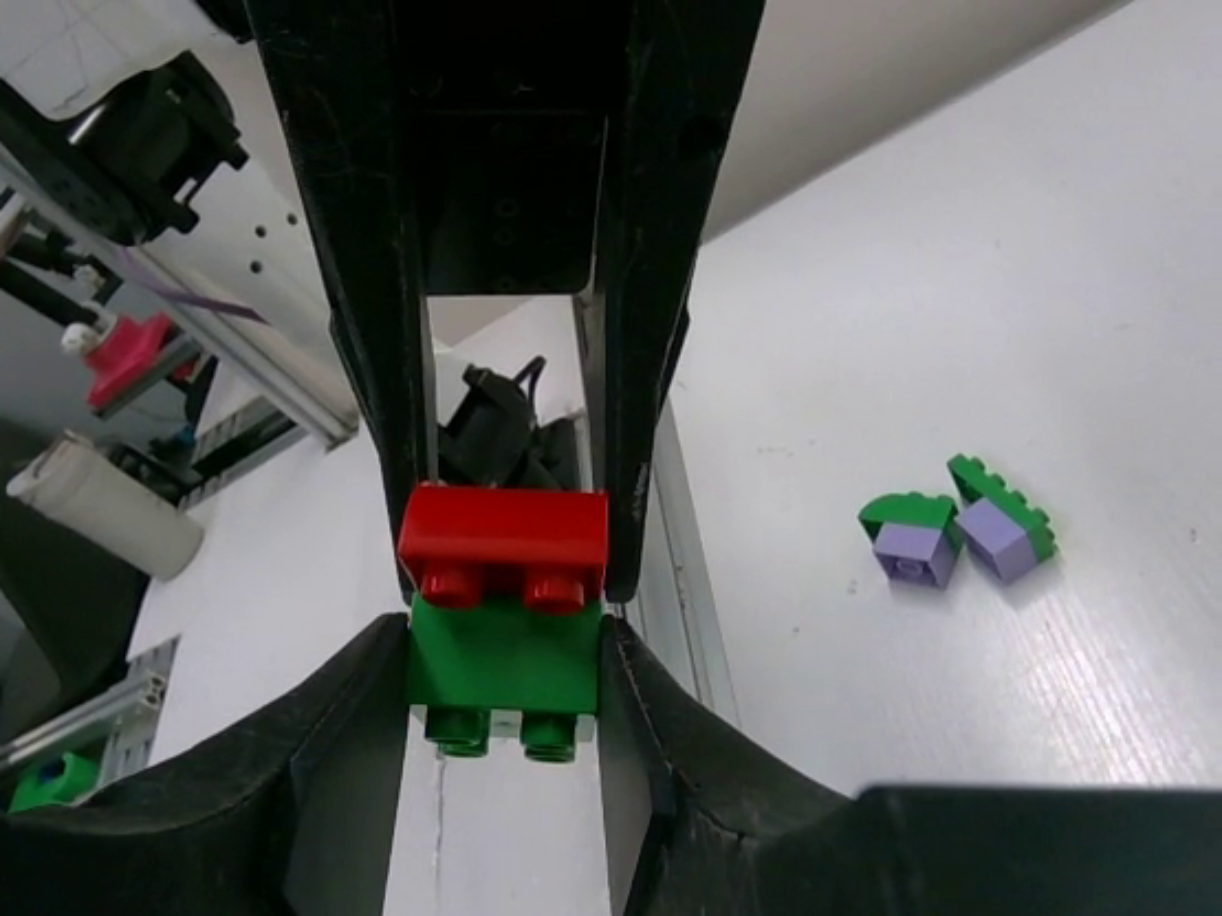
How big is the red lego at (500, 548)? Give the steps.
Physical span ≈ 3.1 cm
Edge pixels: (399, 543), (605, 555)
Span in the image = √((605 − 399)² + (555 − 543)²) = 206 px
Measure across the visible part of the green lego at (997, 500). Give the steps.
Physical span ≈ 6.9 cm
Edge pixels: (950, 460), (1055, 550)
Span in the image = √((1055 − 950)² + (550 − 460)²) = 138 px
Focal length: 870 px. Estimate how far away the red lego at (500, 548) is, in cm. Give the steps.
Depth = focal length × physical span ÷ span in the image = 870 × 3.1 ÷ 206 = 13.1 cm
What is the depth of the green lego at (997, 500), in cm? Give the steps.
Depth = focal length × physical span ÷ span in the image = 870 × 6.9 ÷ 138 = 43.5 cm
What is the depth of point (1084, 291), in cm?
51.7
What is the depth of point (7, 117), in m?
0.388
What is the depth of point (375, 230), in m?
0.143
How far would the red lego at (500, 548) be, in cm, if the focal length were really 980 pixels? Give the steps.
Depth = focal length × physical span ÷ span in the image = 980 × 3.1 ÷ 206 = 14.7 cm
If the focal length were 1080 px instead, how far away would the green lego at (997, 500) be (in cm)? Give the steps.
Depth = focal length × physical span ÷ span in the image = 1080 × 6.9 ÷ 138 = 54.0 cm
